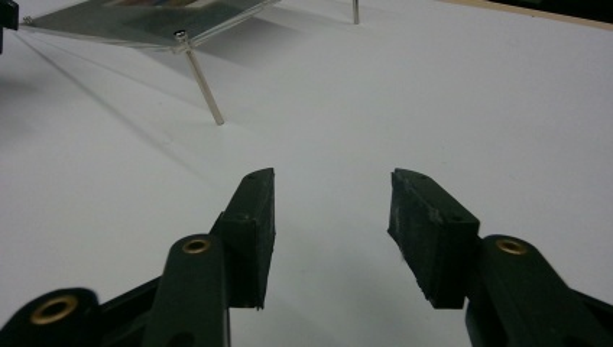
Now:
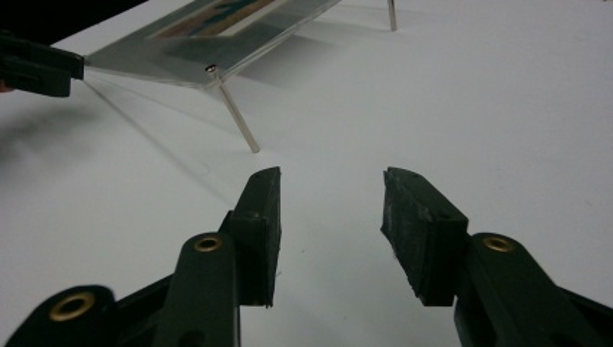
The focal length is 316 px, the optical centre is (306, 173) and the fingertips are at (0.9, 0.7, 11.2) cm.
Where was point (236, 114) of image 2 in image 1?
[203, 84]
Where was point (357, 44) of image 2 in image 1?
[321, 32]
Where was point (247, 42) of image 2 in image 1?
[217, 14]
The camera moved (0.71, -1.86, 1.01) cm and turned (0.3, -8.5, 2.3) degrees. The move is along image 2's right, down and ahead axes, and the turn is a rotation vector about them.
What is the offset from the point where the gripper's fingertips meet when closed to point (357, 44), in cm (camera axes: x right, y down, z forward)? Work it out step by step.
In image 1: (321, 32)
Lens distortion: small
Without the rotation = (321, 32) rotated by (-0.3, 8.5, -2.3) degrees = (363, 30)
Shift in y = 30 - 44 = -14 px
Pixels from centre = 30 - 173 = -143 px
Depth = (focal length * move down - pixels from centre * move ahead) / shift = (316 * (-1.86) - (-143) * 1.01) / (-14) = (-587.76 - (-144.43)) / (-14) = -443.33 / (-14) = 31.7 cm
Right of the camera = (x - centre x) * depth / focal length = (357 - 306) * 31.7 / 316 = 5.1 cm
Down from the camera = (y - centre y) * depth / focal length = (44 - 173) * 31.7 / 316 = -12.9 cm
Offset = (right, down, depth) - fingertips = (5.1, -12.9, 31.7) - (0.9, 0.7, 11.2) = (4.2, -13.6, 20.5) cm
Between the fingers? no
